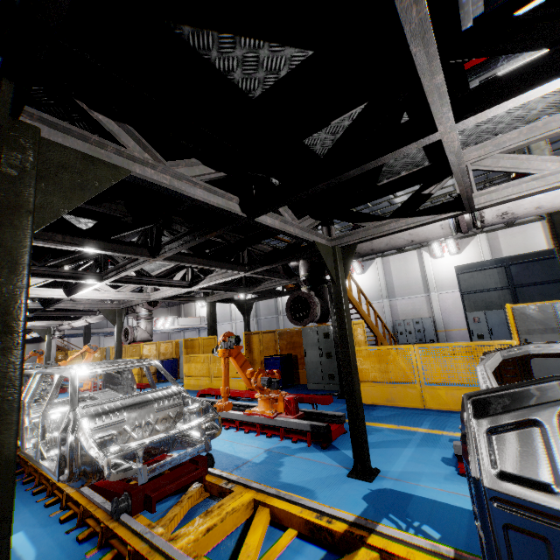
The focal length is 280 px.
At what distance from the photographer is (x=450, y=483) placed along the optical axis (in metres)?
3.61

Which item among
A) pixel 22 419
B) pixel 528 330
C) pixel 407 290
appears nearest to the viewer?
pixel 22 419

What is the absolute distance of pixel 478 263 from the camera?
13.4m

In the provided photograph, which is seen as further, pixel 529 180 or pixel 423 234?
pixel 423 234

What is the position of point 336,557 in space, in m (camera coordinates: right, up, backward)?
(0.53, -2.60, -2.62)

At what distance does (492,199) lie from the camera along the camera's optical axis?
3.42 meters

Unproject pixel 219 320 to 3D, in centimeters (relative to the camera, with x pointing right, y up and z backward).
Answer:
(-850, -569, -3912)

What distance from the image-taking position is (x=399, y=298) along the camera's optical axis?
80.8 ft

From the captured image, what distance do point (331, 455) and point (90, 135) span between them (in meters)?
5.31

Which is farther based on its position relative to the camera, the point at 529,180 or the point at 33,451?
the point at 33,451

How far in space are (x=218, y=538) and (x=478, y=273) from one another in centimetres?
1489

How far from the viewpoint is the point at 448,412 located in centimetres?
629

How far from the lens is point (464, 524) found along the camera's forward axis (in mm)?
2881

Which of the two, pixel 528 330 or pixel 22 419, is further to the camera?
pixel 528 330

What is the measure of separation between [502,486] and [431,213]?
3.54 meters

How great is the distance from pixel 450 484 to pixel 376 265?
23.7m

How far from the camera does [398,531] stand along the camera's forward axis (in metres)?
2.51

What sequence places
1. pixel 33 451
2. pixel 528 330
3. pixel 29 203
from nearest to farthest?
pixel 29 203 → pixel 33 451 → pixel 528 330

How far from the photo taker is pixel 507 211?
11.4 ft

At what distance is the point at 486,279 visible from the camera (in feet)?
43.3

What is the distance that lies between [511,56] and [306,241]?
272 centimetres

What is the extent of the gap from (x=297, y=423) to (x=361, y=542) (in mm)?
2937

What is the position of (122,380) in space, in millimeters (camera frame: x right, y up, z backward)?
(-3680, -2334, -6523)
